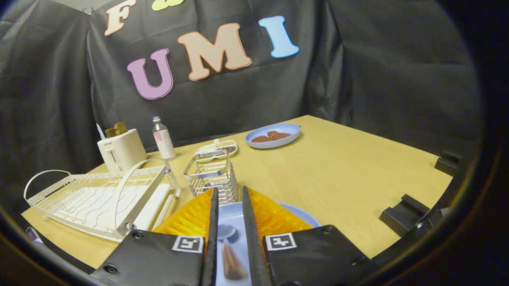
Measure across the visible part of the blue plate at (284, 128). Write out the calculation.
Real size ≈ 19.0 cm
Edges: (245, 140), (299, 131)
Size in pixels = √((299 − 245)² + (140 − 131)²) = 55 px
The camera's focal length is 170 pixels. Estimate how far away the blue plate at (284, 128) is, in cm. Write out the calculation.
Distance from the camera = focal length × real size / size in pixels = 170 × 19.0 / 55 = 58.7 cm
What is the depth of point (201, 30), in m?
0.887
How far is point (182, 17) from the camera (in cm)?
87.3
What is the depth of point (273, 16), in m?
0.822
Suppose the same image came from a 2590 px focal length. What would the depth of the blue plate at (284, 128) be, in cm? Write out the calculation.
Distance from the camera = focal length × real size / size in pixels = 2590 × 19.0 / 55 = 894.7 cm
